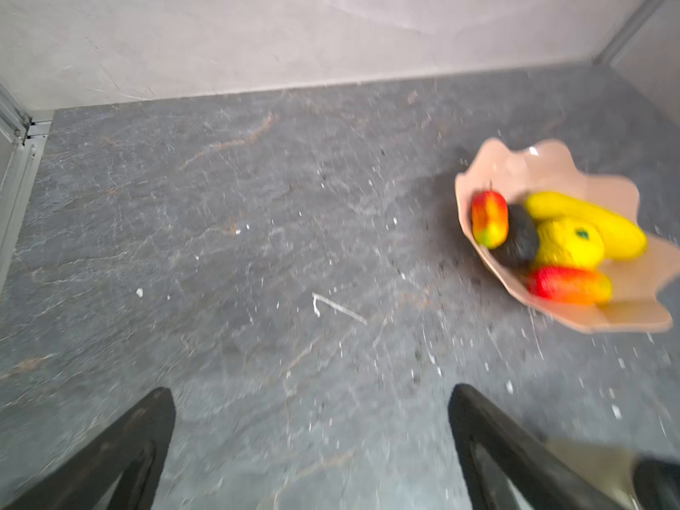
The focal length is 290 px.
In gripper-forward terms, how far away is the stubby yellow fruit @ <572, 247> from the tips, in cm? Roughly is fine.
Something like 23 centimeters.
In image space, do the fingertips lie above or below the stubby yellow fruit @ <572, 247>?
In the frame, the fingertips are below the stubby yellow fruit @ <572, 247>.
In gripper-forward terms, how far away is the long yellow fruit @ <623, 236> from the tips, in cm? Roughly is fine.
Something like 24 centimeters.
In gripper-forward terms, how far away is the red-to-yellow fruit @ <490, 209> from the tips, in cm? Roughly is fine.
Something like 26 centimeters.
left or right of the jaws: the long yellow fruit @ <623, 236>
Right, that's it.
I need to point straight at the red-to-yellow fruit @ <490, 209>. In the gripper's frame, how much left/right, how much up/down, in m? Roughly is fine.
Shift 0.22 meters to the right and 0.03 meters down.
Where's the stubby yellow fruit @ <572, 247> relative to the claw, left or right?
My answer: right.
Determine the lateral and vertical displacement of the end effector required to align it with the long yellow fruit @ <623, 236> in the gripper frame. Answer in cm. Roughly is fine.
To center the long yellow fruit @ <623, 236> on the tool axis, the gripper moves 37 centimeters to the right and 5 centimeters down.
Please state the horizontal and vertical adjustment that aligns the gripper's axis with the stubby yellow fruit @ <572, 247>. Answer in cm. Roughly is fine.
The in-plane displacement from the gripper axis to the stubby yellow fruit @ <572, 247> amounts to 30 centimeters to the right and 6 centimeters down.
